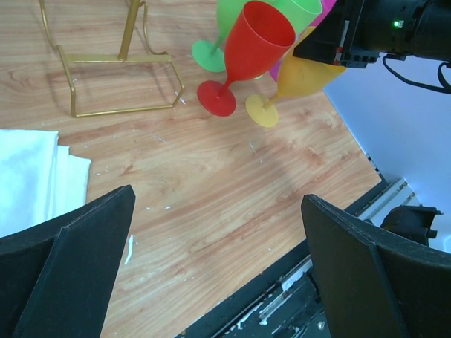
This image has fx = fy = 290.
Query: Figure out the distance from the fingertips to the white cloth at <23, 169>.
[1] 26 cm [2] 108 cm [3] 67 cm [4] 42 cm
Result: 1
